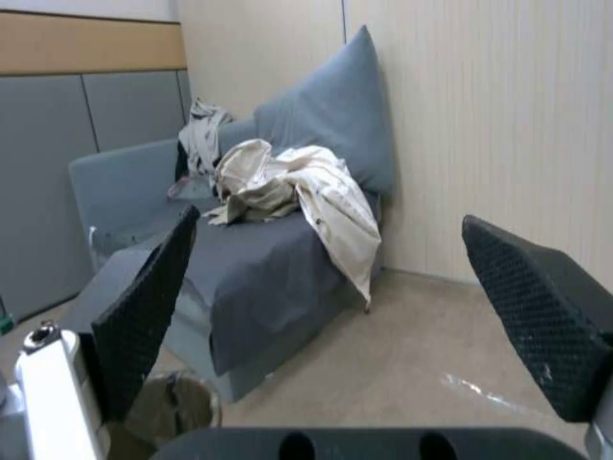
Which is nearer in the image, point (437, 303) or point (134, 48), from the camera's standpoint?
point (437, 303)

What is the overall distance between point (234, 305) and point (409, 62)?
2.718ft

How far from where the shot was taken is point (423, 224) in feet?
3.741

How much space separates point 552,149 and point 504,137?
11.9cm

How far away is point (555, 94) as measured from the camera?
0.825m

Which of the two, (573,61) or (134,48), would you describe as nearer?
(573,61)

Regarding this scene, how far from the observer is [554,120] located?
32.97 inches

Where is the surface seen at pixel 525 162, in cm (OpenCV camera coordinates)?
(63.0, -15.1, 89.9)

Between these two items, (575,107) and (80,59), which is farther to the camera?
(80,59)

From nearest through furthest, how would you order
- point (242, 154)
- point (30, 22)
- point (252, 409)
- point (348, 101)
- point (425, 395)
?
point (425, 395) < point (252, 409) < point (348, 101) < point (242, 154) < point (30, 22)

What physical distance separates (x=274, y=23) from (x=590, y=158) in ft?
3.994

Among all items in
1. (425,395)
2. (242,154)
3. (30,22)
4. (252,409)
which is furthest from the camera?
(30,22)

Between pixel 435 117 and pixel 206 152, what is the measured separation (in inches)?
44.43

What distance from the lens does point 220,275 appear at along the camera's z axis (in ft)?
2.349

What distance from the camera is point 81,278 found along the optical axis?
1.706m

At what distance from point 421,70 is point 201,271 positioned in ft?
2.751

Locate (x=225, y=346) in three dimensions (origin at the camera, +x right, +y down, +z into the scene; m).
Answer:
(-0.187, 0.194, 0.709)

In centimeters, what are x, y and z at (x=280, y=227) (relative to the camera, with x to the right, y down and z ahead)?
(-8.0, -0.9, 92.5)

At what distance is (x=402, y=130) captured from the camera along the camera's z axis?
3.667ft

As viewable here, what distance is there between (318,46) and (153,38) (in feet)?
3.770

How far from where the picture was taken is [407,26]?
1039 mm

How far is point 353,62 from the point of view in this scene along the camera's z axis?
1.054 m

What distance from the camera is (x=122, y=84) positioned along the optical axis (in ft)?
5.734
